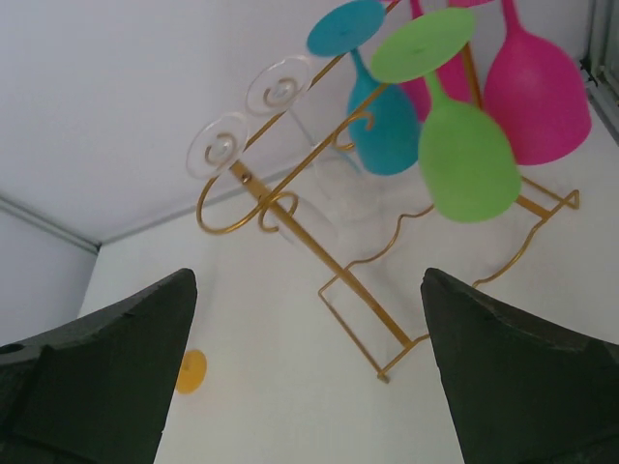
### Find the depth of pixel <107, 131>. Roughly is fine.
around 719 mm

### pixel <530, 362> further from lens than pixel <29, 151>
nope

### What's the z-distance of pixel <165, 149> from the camera? Roughly is fine.
around 764 mm

### Where along the depth axis is pixel <392, 276>, counting from the camera? Roughly is fine.
around 567 mm

### Please tell me the depth of pixel <523, 216> as seen from the camera. Roughly is fine.
around 516 mm

### How far from pixel <392, 276> is pixel <165, 149>? Roughly is fine.
around 518 mm

